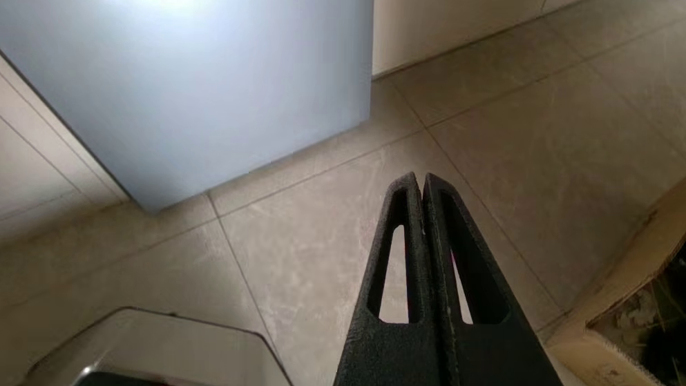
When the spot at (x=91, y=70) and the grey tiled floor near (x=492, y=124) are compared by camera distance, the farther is the grey tiled floor near (x=492, y=124).
